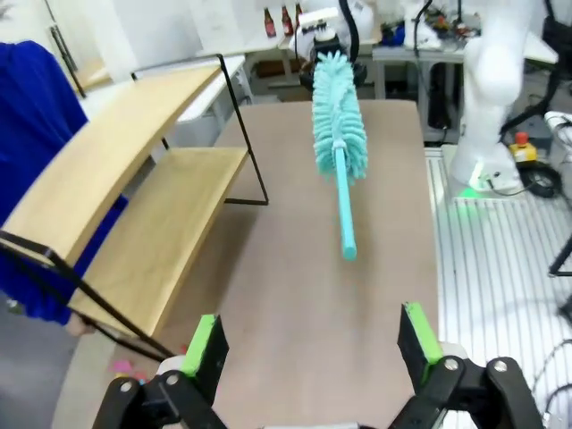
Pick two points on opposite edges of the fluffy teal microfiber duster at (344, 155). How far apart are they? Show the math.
Physical span ≈ 6.3 cm
Edges: (316, 157), (366, 154)
Span in the image = √((366 − 316)² + (157 − 154)²) = 50 px
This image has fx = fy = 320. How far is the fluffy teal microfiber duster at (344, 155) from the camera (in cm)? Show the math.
Depth = focal length × physical span ÷ span in the image = 320 × 6.3 ÷ 50 = 40.3 cm
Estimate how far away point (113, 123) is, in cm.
43.5
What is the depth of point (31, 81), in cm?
49.6
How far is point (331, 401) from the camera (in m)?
0.44
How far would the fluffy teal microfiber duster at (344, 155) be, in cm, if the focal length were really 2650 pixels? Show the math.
Depth = focal length × physical span ÷ span in the image = 2650 × 6.3 ÷ 50 = 333.9 cm
